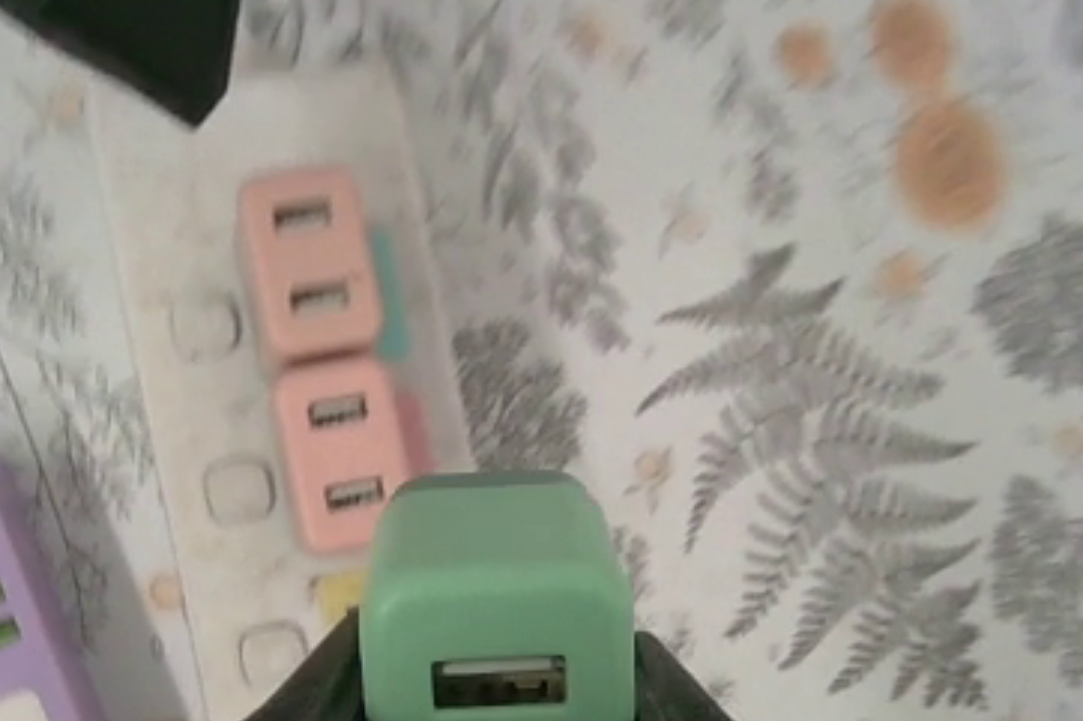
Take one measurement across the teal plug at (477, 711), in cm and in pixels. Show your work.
Physical size: about 2.5 cm
Opposite edges: (367, 713), (633, 710)
Size in pixels = sqrt((633 - 367)^2 + (713 - 710)^2) = 266 px
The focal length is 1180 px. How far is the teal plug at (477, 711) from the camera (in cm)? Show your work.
Depth = focal length * physical size / size in pixels = 1180 * 2.5 / 266 = 11.1 cm
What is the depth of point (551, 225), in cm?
34.3
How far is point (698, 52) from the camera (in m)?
0.35
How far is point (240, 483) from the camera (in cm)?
29.1
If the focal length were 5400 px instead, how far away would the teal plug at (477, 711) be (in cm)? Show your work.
Depth = focal length * physical size / size in pixels = 5400 * 2.5 / 266 = 50.8 cm
